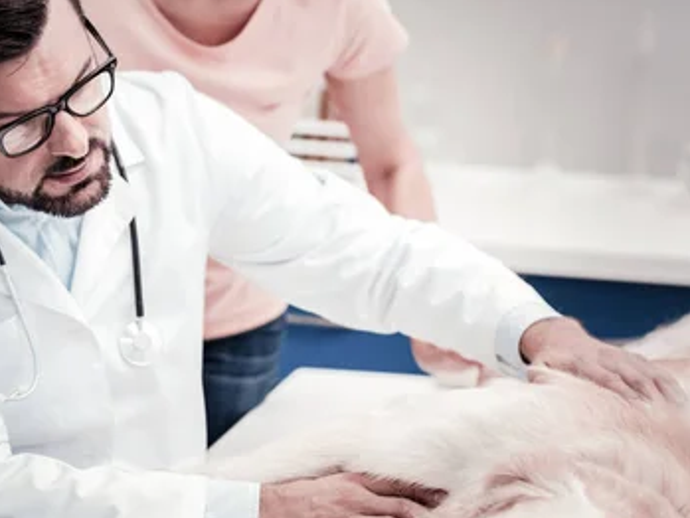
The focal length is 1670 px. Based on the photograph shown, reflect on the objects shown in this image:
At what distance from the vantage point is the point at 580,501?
148 centimetres

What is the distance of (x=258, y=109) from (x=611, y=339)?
818mm

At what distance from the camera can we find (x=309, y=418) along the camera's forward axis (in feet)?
6.79

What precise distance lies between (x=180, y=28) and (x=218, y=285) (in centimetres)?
38

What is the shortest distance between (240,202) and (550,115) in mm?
1532

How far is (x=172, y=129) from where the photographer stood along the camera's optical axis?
2.05 m

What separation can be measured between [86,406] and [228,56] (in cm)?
76

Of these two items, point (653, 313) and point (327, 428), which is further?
point (653, 313)

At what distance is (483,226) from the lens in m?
2.97

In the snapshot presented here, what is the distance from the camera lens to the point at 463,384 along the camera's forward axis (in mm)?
2244

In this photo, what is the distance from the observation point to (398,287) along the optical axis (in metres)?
2.01

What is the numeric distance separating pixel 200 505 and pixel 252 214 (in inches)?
21.1

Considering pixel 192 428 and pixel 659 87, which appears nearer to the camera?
pixel 192 428

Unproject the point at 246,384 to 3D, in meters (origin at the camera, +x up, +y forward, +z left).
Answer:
(-0.19, 2.51, 0.15)

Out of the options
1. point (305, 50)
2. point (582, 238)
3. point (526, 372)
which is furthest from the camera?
point (582, 238)

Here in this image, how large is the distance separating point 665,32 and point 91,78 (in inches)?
75.8

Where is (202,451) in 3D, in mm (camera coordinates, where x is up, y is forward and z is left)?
(-239, 2067, 177)

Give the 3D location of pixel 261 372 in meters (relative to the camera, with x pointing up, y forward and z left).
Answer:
(-0.17, 2.54, 0.13)

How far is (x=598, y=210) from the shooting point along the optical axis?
3205mm

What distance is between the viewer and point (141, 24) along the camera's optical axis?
7.76ft

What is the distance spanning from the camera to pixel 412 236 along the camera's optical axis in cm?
204

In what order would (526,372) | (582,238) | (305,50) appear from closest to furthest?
(526,372) < (305,50) < (582,238)

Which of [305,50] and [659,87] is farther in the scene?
[659,87]
